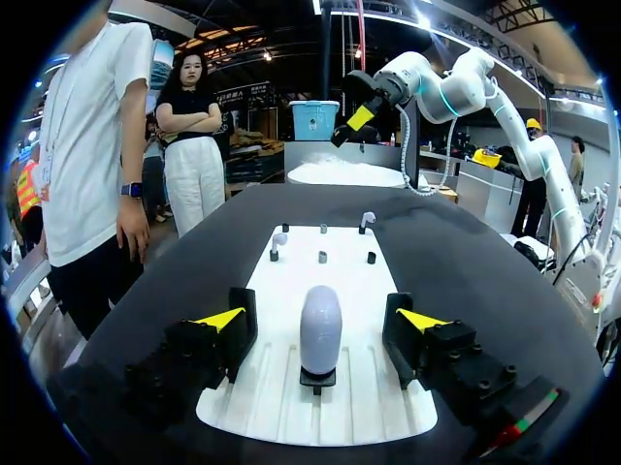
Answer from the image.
Any idea how far the earbud case near (320,328) is from the surface at (463,314) in cm?
16.4
Compare the surface at (463,314) with the earbud case near (320,328): which one is closer to the camera?
earbud case near (320,328)
Distance of the surface at (206,298) relative to the surface at (179,165) in cm?
96.7
checking depth order, the surface at (450,230) or the surface at (410,112) nearer the camera?
surface at (450,230)
Ranking the surface at (179,165) and the surface at (277,100) by distance from the camera, which comes out farther?
surface at (277,100)
what depth is the surface at (206,298) at
Answer in cm.
18.3
I want to know how far the surface at (219,170) is from the camera. Answer in cm.
102.1
